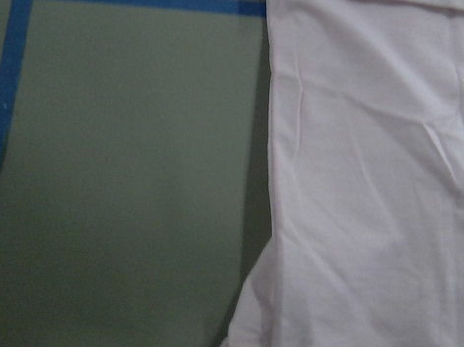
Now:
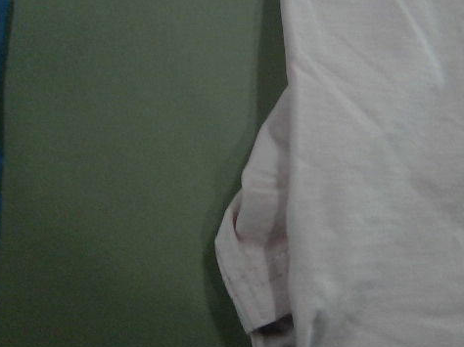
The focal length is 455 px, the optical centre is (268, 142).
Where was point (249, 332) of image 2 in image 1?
out of view
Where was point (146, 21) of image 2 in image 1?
[120, 168]
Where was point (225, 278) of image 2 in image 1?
out of view
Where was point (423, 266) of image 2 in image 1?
out of view
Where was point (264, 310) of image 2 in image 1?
out of view
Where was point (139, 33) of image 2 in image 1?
[113, 178]
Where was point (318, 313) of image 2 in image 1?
out of view
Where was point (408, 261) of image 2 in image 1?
out of view
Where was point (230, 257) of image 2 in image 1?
out of view
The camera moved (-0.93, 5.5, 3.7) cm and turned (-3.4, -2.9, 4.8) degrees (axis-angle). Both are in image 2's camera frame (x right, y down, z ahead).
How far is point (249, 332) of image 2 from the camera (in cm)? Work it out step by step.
Same point in image 1: out of view, so can't triangulate
Depth by eye ≈ 16.3 cm
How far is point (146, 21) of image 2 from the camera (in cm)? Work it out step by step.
Same point in image 1: (120, 168)
Lens distortion: small
Corrected for the turn = (120, 168) rotated by (3.4, 2.9, -4.8) degrees = (147, 152)
Shift in y = 152 − 21 = 131 px
Pixels from centre = 152 − 142 = 10 px
Depth = (focal length × move down − pixels from centre × move ahead) ÷ shift = (455 × 5.5 − 10 × 3.7) ÷ 131 = (2502.5 − 37) ÷ 131 = 2465.5 ÷ 131 = 18.8 cm
